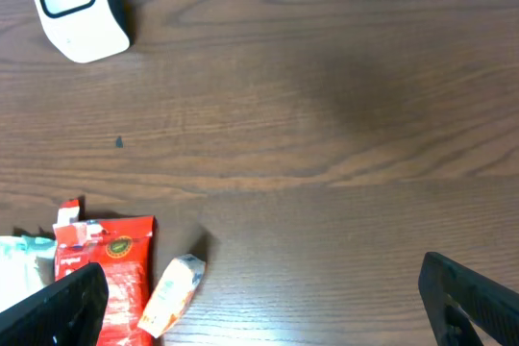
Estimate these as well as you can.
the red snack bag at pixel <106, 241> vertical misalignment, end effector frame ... Down 0.15 meters.
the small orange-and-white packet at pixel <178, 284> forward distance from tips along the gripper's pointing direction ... 0.16 meters.
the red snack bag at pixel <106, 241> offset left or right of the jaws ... Left 0.17 meters.
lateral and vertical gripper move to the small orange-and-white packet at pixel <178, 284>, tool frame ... Left 0.08 meters, then down 0.15 meters.
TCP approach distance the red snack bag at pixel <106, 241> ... 0.21 meters.
